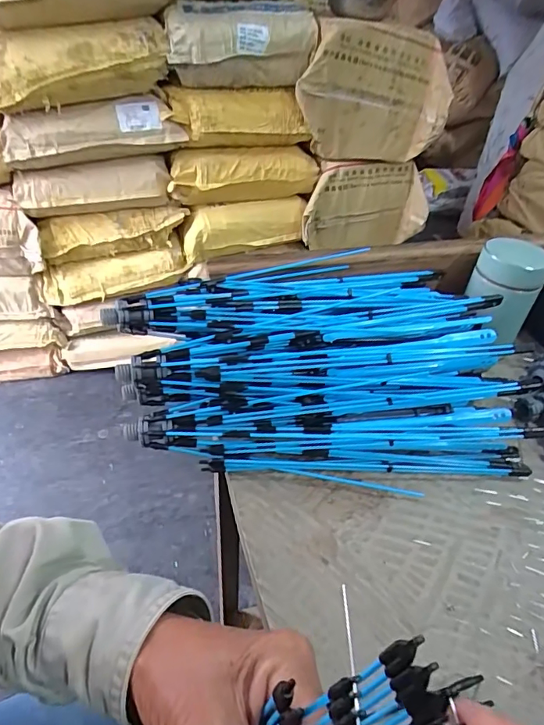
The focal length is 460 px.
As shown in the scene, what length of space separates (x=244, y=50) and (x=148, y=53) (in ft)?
0.796

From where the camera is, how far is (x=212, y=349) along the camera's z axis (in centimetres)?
35.8

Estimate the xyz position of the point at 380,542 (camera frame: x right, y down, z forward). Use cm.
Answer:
(7.7, 12.8, 33.0)

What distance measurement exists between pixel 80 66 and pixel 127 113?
0.435ft

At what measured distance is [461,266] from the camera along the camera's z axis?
0.478 metres

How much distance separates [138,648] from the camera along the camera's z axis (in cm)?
20.6

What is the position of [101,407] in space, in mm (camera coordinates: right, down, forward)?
(-521, 137, 1411)

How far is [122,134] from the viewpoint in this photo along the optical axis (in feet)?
3.717

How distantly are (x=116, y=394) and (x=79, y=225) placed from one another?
1.675 ft

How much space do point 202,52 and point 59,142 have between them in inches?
15.51

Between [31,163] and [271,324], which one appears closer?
[271,324]

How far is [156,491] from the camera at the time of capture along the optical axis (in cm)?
122.0

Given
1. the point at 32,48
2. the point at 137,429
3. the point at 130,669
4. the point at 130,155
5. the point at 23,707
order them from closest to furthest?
the point at 130,669
the point at 137,429
the point at 23,707
the point at 32,48
the point at 130,155

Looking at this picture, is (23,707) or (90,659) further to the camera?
(23,707)

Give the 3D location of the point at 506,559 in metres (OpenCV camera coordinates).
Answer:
(0.167, 0.140, 0.328)

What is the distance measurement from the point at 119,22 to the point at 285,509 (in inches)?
46.08

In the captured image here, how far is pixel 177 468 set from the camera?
1236 millimetres

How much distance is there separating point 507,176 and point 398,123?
0.932 m

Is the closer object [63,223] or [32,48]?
[32,48]

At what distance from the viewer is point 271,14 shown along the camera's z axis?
3.703 feet

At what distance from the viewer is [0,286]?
4.130 ft

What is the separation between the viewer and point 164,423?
1.170ft

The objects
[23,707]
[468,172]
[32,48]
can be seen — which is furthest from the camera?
[468,172]
